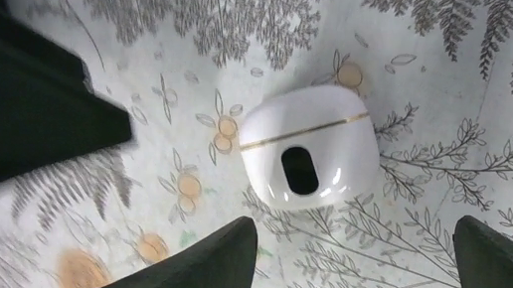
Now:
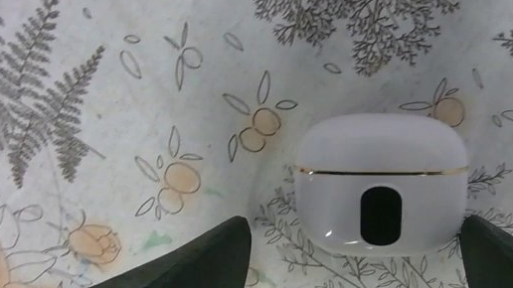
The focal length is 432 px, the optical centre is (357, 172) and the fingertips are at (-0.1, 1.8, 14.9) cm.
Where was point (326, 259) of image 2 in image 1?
[301, 224]
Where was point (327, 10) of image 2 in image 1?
[240, 30]
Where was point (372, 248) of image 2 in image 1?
[305, 199]
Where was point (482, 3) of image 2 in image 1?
out of view
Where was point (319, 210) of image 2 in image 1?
[258, 176]
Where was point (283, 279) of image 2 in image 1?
[276, 248]
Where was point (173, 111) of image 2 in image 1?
[171, 138]
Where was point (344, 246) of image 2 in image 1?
[287, 203]
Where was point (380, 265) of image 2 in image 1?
[342, 219]
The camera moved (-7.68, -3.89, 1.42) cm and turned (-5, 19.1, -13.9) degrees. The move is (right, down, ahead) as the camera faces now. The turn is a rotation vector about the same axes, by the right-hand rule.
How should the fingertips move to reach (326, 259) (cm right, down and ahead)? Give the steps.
In image 1: (301, 224)
Lens distortion: small
With the camera's turn undone = (301, 224) rotated by (5, -19.1, 13.9) degrees = (136, 154)
Disparity in x = 136 - 326 = -190 px
Pixels from centre = 136 - 357 = -221 px
Depth = (focal length * move right - pixels from centre * move ahead) / disparity = (432 * (-7.68) - (-221) * 1.42) / (-190) = (-3317.76 - (-313.82)) / (-190) = -3003.94 / (-190) = 15.8 cm
Right of the camera = (x - centre x) * depth / focal length = (326 - 357) * 15.8 / 432 = -1.1 cm
Down from the camera = (y - centre y) * depth / focal length = (259 - 172) * 15.8 / 432 = 3.2 cm
Offset = (right, down, depth) - fingertips = (-1.1, 3.2, 15.8) - (-0.1, 1.8, 14.9) = (-1.0, 1.4, 0.9) cm
Would the fingertips close on that exact spot? maybe
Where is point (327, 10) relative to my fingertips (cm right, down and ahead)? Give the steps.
In image 1: (240, 30)
Lens distortion: small
With the camera's turn undone = (240, 30) rotated by (5, -19.1, 13.9) degrees = (109, -88)
Disparity in x = 109 - 327 = -218 px
Pixels from centre = 109 - 357 = -248 px
Depth = (focal length * move right - pixels from centre * move ahead) / disparity = (432 * (-7.68) - (-248) * 1.42) / (-218) = (-3317.76 - (-352.16)) / (-218) = -2965.6 / (-218) = 13.6 cm
Right of the camera = (x - centre x) * depth / focal length = (327 - 357) * 13.6 / 432 = -0.9 cm
Down from the camera = (y - centre y) * depth / focal length = (10 - 172) * 13.6 / 432 = -5.1 cm
Offset = (right, down, depth) - fingertips = (-0.9, -5.1, 13.6) - (-0.1, 1.8, 14.9) = (-0.8, -6.9, -1.3) cm
Would the fingertips close on that exact spot? no
